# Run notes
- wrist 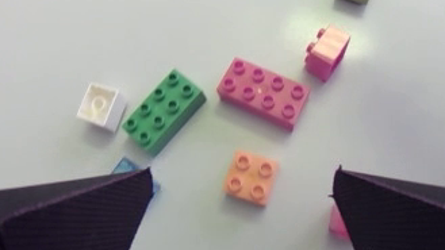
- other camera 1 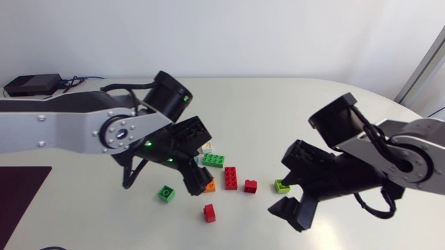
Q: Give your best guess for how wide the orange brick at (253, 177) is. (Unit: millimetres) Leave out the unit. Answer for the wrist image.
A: 31
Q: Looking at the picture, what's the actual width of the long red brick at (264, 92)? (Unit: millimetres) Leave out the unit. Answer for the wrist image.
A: 34
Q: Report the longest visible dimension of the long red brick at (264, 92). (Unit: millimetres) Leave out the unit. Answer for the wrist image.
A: 64
